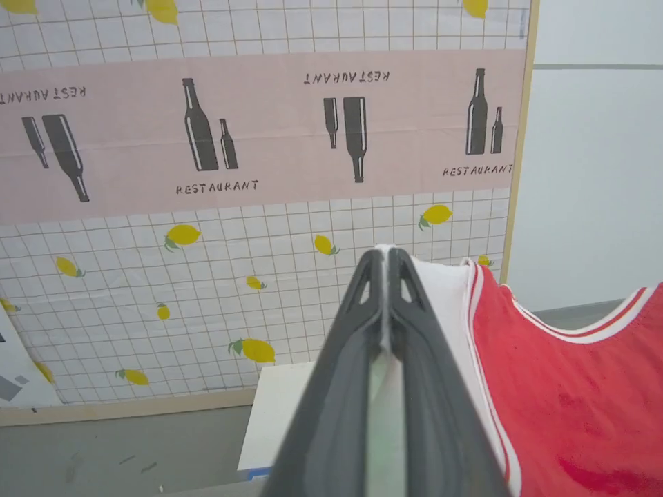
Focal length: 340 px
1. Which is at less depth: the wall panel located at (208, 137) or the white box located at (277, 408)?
the wall panel
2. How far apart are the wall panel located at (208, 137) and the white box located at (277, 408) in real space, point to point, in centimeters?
64.9 centimeters
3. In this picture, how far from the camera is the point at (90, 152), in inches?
28.3 inches
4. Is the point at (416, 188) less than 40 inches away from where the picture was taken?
yes
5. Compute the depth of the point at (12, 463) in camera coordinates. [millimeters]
957 millimeters
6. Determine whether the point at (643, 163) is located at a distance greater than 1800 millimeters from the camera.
no
